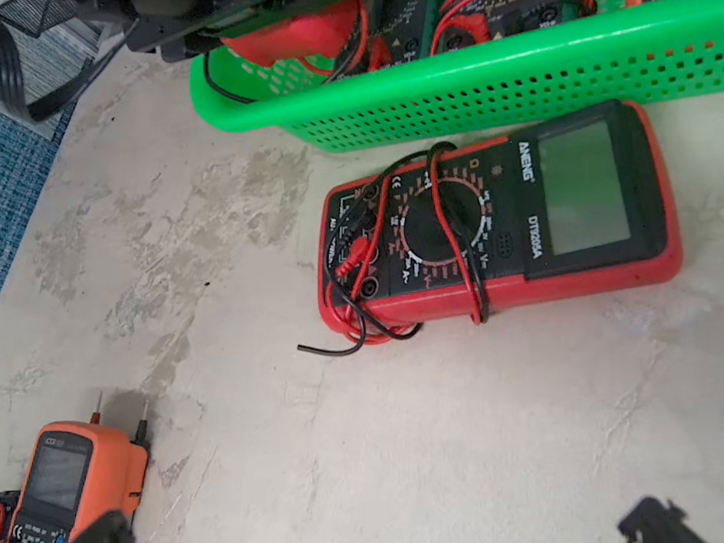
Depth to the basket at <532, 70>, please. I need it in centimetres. 22.1 centimetres
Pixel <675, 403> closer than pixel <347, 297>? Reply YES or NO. YES
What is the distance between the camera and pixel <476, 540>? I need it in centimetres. 25.1 centimetres
